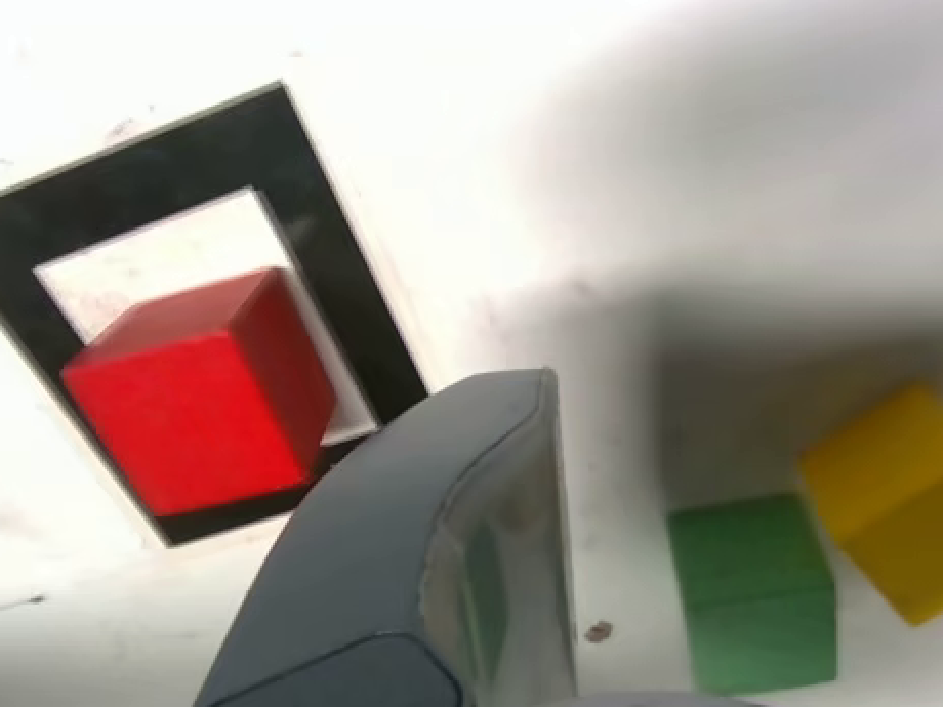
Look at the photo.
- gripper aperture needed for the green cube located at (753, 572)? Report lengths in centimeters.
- 3.8 cm
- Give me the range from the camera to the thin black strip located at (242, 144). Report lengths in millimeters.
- 183 mm
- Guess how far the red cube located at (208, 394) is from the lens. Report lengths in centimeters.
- 17.2 cm
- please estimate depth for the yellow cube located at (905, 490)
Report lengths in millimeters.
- 194 mm
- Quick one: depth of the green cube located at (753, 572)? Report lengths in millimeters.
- 216 mm
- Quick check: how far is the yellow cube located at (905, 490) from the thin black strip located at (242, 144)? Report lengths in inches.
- 7.0 in
